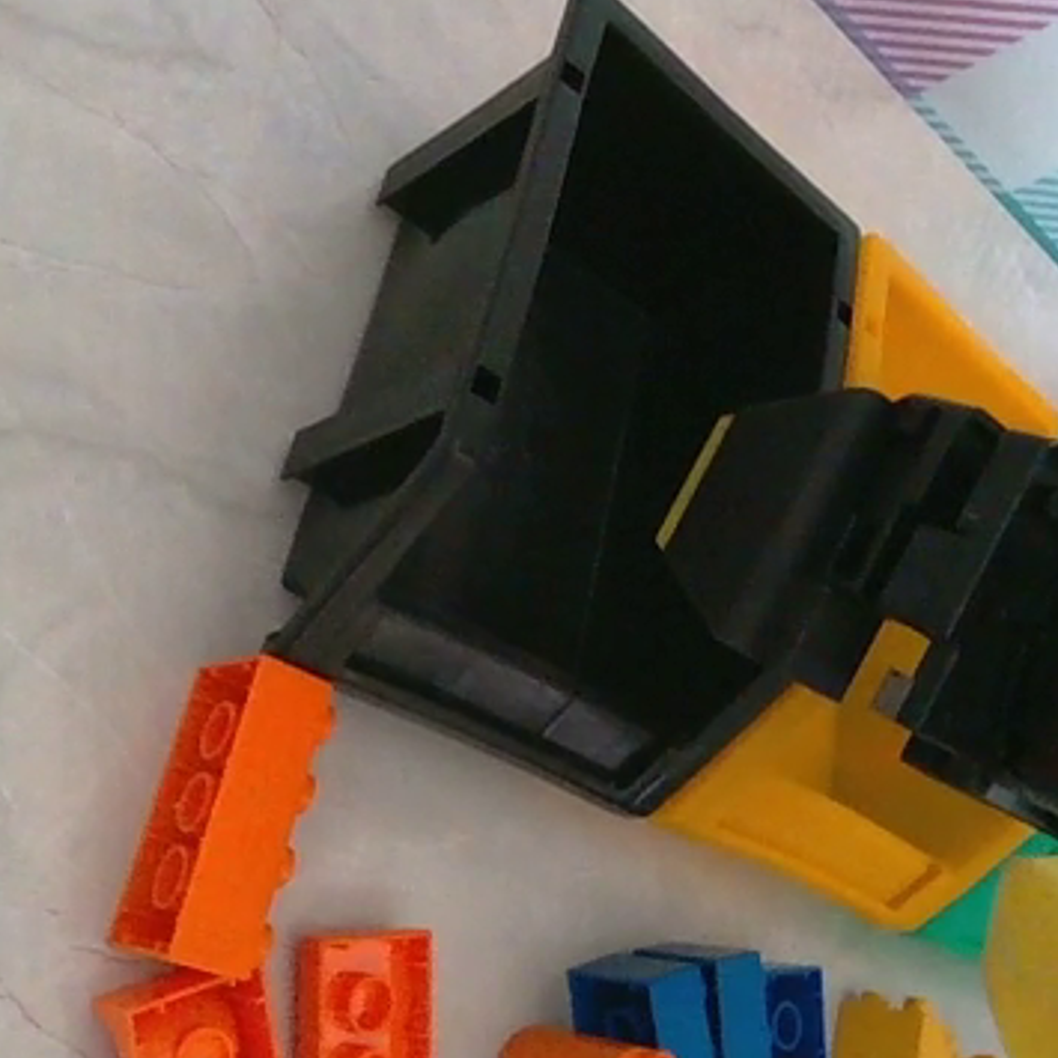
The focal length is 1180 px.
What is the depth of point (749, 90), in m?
0.475
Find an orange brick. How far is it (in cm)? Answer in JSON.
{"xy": [222, 806], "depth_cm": 23.8}
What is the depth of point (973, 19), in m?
0.546
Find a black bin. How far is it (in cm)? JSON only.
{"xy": [683, 332], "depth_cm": 38.4}
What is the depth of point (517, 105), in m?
0.289
